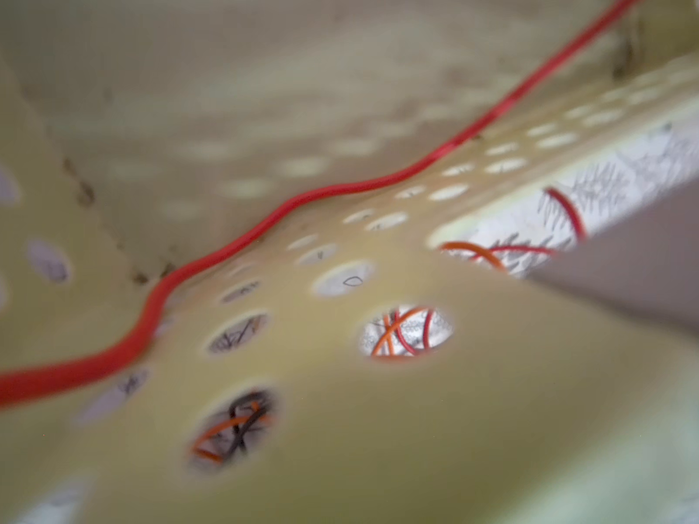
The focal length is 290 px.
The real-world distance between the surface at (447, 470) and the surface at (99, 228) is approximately 9cm.
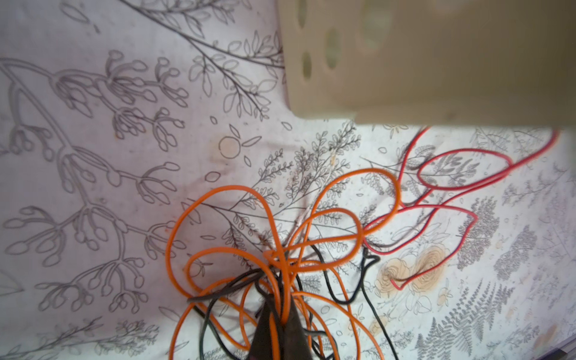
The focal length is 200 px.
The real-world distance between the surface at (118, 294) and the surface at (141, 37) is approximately 9cm.
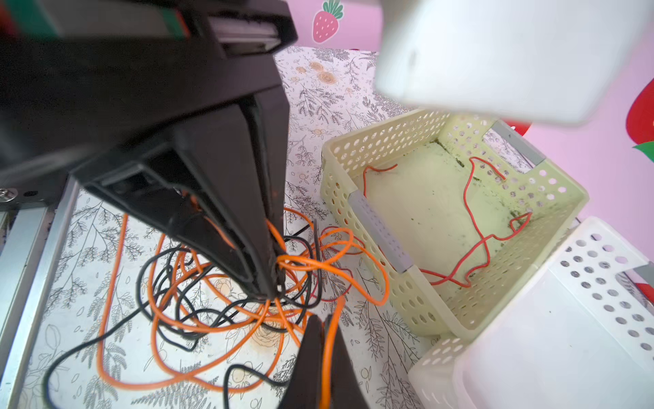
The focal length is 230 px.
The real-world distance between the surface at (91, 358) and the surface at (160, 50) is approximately 26cm.
